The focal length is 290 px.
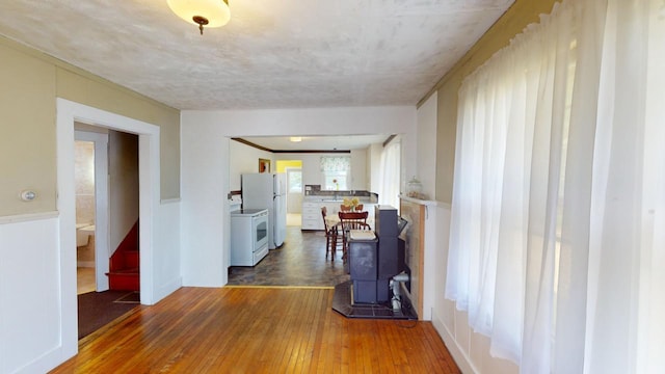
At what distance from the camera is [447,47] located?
2012 millimetres

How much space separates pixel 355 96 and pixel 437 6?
1.66m

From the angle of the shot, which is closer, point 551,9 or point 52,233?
point 551,9

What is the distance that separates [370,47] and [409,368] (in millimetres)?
2392

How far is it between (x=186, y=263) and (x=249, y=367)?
214cm

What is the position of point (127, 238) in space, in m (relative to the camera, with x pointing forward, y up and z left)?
(3.92, -0.70, 2.79)

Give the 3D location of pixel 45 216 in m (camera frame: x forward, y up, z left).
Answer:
(2.12, -0.22, 2.12)

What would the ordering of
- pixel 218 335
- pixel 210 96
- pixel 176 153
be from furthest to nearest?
pixel 176 153 > pixel 210 96 > pixel 218 335

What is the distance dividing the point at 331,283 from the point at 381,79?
272 centimetres

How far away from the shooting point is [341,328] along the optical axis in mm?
2789

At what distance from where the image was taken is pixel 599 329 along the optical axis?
0.85 m

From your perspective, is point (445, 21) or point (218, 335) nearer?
point (445, 21)

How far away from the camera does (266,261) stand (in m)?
5.04

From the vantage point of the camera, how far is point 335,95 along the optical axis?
10.2 feet

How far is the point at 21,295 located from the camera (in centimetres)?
198

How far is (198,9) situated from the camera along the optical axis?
1.26 meters

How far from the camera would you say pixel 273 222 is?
19.1ft

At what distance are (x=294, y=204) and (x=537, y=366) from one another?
993 centimetres

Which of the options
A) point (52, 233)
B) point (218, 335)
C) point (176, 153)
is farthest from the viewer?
point (176, 153)

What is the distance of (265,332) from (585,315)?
8.20 ft

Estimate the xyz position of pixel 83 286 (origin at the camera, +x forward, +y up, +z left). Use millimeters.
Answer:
(3902, -1346, 3375)

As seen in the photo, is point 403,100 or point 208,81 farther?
point 403,100

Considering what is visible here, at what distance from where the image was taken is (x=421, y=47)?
79.1 inches
